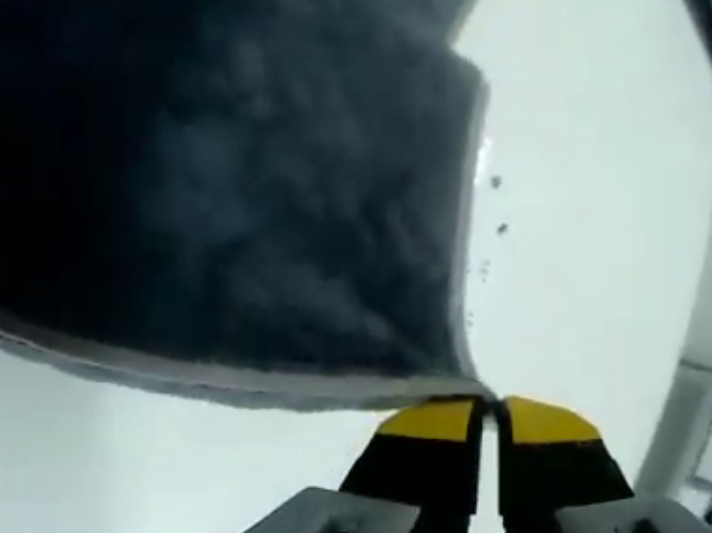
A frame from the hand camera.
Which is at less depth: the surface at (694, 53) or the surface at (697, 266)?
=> surface at (694, 53)
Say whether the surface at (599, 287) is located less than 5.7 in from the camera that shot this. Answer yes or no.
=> no
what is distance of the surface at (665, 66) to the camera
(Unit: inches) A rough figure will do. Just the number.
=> 14
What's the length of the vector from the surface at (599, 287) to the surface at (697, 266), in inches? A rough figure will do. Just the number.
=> 16
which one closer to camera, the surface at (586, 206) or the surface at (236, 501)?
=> surface at (236, 501)
